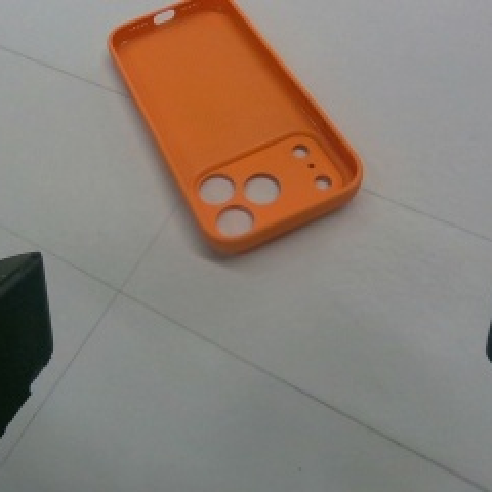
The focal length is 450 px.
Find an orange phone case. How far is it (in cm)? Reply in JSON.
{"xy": [261, 158], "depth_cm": 21.2}
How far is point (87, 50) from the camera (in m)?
0.26
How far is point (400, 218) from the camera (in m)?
0.20
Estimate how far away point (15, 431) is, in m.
0.17
